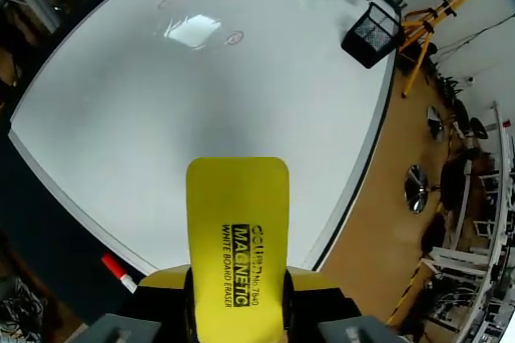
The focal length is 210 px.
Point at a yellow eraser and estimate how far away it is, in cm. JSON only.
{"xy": [236, 195], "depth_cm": 9.5}
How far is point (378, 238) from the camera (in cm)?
114.4
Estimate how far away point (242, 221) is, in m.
0.093
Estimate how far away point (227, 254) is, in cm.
9.2
